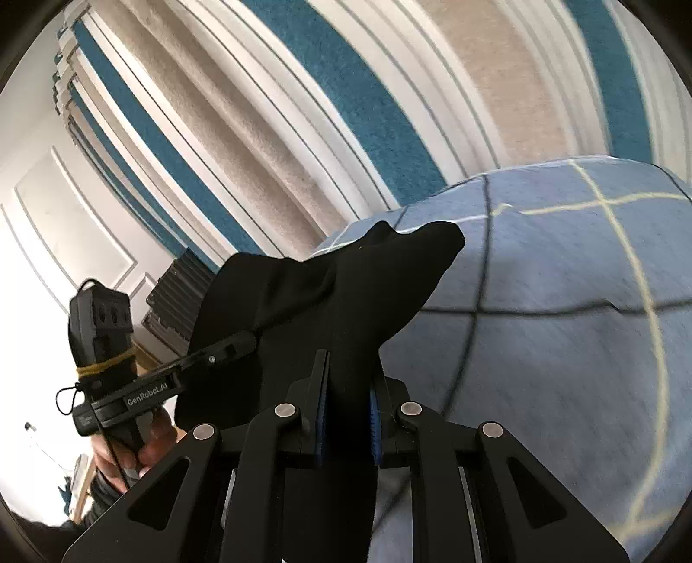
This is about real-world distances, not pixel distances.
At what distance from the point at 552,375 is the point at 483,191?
29.5 cm

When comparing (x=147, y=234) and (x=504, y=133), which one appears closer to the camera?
(x=504, y=133)

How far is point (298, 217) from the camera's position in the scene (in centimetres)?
71.7

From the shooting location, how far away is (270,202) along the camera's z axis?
673 mm

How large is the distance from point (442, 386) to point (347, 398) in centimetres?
12.3

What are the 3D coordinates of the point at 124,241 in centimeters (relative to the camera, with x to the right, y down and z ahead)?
(-149.5, -33.9, 134.4)

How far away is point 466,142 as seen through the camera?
1.263 feet

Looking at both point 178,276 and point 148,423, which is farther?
point 178,276

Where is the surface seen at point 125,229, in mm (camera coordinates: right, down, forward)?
(-1476, -418, 1323)

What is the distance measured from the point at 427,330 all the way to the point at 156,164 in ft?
3.234

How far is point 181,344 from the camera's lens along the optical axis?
133.5 centimetres

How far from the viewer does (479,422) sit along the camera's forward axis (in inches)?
5.84

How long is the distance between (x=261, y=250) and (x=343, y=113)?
0.548 meters

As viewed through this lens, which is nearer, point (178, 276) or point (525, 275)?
point (525, 275)

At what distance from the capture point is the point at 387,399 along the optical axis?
85 mm

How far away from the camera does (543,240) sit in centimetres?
20.7

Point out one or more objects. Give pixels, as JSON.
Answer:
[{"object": "pants", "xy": [337, 295]}]

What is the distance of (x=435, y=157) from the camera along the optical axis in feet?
1.342
